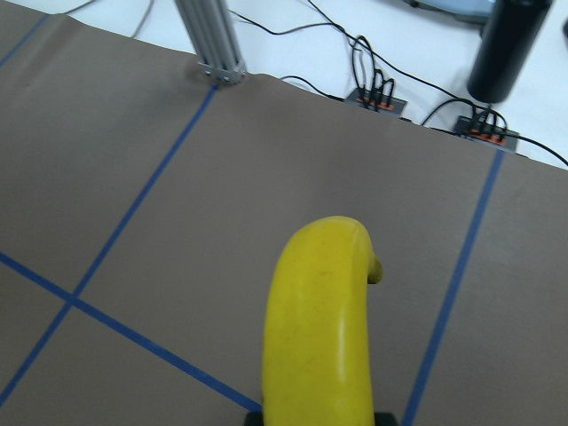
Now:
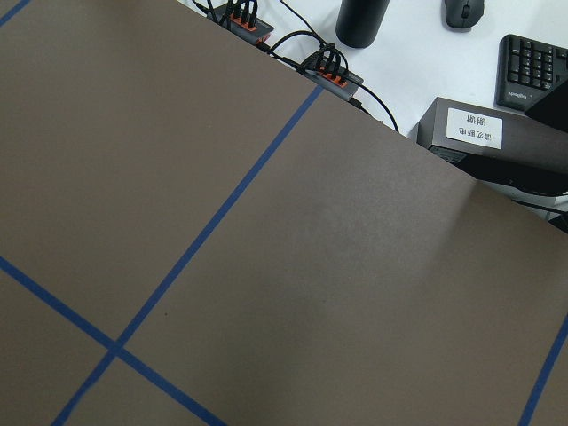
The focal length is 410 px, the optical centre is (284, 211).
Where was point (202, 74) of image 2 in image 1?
[373, 162]
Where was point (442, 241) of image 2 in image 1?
out of view
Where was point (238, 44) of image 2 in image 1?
[399, 126]
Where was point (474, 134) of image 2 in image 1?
out of view
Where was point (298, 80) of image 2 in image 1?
[473, 148]
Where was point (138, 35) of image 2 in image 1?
[300, 139]
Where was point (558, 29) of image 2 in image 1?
out of view
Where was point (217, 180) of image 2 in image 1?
[426, 269]
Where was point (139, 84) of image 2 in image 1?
[315, 185]
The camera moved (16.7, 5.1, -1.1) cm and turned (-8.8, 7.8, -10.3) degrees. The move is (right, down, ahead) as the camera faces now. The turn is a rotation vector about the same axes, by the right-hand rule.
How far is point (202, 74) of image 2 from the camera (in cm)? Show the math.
In image 1: (373, 162)
Lens distortion: small
With the camera's turn undone = (373, 162) rotated by (8.8, -7.8, 10.3) degrees = (331, 111)
Shift in x = 331 - 202 = 129 px
Pixels from centre = 331 - 284 = 47 px
Depth = (focal length * move right - pixels from centre * move ahead) / shift = (410 * 16.7 - 47 * (-1.1)) / 129 = (6847 - (-51.7)) / 129 = 6898.7 / 129 = 53.5 cm
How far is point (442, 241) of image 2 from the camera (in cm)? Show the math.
In image 1: out of view, so can't triangulate
Depth ~ 48.7 cm
